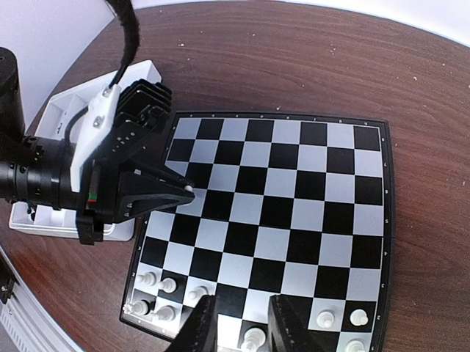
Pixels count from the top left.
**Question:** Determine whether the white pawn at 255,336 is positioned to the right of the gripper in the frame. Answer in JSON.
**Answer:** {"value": true}

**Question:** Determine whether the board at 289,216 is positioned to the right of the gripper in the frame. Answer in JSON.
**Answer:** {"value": true}

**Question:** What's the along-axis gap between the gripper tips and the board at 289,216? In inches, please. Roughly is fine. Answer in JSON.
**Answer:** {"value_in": 6}

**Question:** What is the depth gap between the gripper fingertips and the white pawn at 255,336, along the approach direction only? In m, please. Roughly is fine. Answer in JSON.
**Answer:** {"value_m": 0.06}

